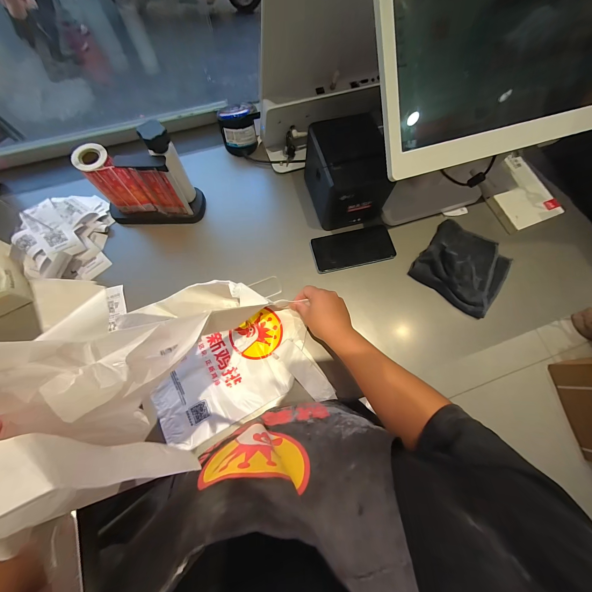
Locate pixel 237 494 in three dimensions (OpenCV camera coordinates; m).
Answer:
(-0.038, 0.130, 0.168)

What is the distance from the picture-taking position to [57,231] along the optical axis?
1.561 ft

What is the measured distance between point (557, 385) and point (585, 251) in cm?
109.2

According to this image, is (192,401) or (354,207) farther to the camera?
(354,207)

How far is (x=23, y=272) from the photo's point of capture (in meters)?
0.465

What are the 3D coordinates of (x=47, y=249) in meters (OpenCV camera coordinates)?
(-0.436, -0.081, 0.451)

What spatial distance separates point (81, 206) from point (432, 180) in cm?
70.0

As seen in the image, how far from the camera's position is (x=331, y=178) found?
43.1 centimetres

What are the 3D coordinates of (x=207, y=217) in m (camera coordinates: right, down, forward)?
(-0.225, -0.201, 0.656)

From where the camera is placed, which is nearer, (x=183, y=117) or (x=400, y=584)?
(x=400, y=584)

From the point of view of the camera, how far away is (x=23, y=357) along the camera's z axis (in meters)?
0.156

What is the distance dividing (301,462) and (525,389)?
154.0 centimetres

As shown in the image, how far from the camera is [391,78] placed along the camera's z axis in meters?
0.308

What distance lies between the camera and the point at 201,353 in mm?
446

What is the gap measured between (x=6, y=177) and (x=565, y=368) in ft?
6.701

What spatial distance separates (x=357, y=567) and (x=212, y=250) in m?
0.648

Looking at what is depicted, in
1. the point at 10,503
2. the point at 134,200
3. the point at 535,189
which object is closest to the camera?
the point at 10,503

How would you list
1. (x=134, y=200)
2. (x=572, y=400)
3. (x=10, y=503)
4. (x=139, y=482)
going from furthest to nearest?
1. (x=572, y=400)
2. (x=134, y=200)
3. (x=139, y=482)
4. (x=10, y=503)

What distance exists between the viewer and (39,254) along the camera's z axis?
45.3cm

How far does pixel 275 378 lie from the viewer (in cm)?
44.0

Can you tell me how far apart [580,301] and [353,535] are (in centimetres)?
67.7

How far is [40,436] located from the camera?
0.148 meters
